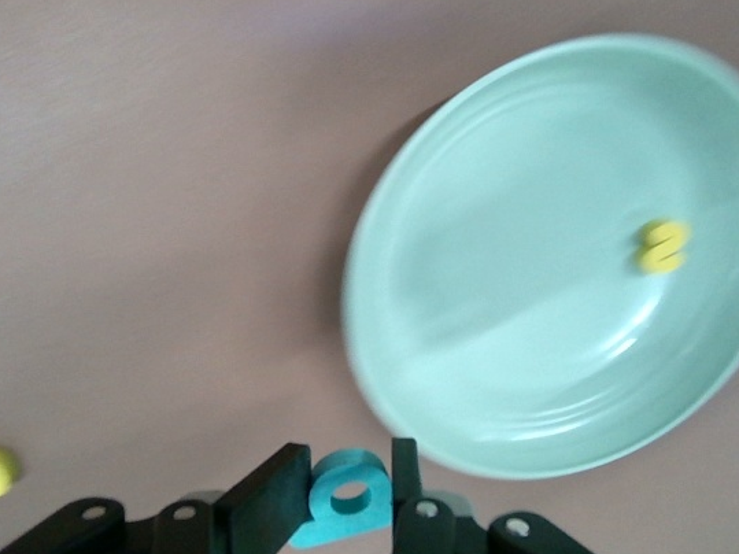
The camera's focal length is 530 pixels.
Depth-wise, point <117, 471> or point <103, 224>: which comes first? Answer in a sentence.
Point <103, 224> is closer.
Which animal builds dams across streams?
The beaver
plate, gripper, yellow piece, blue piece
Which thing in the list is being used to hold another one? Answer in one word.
Gripper
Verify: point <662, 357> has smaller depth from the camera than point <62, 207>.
Nope
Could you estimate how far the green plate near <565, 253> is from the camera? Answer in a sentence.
It's about 23.8 centimetres away.
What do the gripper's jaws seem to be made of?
They look like black plastic with metal screws.
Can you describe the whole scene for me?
A black gripper holds a blue piece with a round hole in it, above a plain brownish-pink surface. A pale green plate with a small yellow piece on it sits to the right. Part of another yellow object shows at the left edge.
